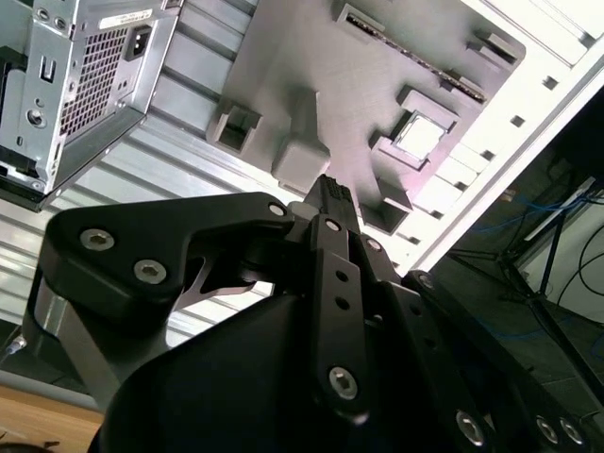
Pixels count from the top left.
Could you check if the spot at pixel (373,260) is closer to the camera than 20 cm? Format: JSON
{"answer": true}
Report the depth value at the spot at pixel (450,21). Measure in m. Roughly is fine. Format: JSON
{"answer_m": 0.30}
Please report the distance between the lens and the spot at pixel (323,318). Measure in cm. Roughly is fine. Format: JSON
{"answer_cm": 8}
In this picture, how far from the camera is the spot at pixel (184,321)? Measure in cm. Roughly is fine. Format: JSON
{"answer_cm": 51}
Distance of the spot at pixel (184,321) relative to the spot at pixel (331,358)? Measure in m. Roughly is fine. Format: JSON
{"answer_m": 0.48}
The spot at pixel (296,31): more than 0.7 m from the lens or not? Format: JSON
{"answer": false}
